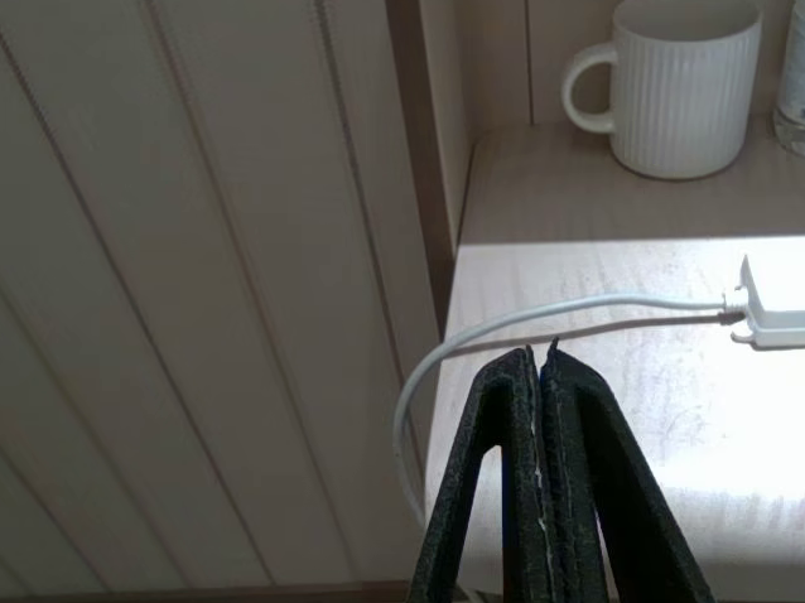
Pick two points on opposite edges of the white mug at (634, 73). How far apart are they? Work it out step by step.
Real size ≈ 11.7 cm
Edge pixels: (569, 63), (751, 92)
Size in pixels = sqrt((751 - 569)^2 + (92 - 63)^2) = 184 px
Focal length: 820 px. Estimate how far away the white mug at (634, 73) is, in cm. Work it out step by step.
Distance = focal length * real size / size in pixels = 820 * 11.7 / 184 = 52.1 cm
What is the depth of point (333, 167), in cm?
73.2
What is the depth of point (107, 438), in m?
1.03
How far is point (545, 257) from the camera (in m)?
0.51
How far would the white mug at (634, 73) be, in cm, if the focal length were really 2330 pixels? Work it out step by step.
Distance = focal length * real size / size in pixels = 2330 * 11.7 / 184 = 148.2 cm
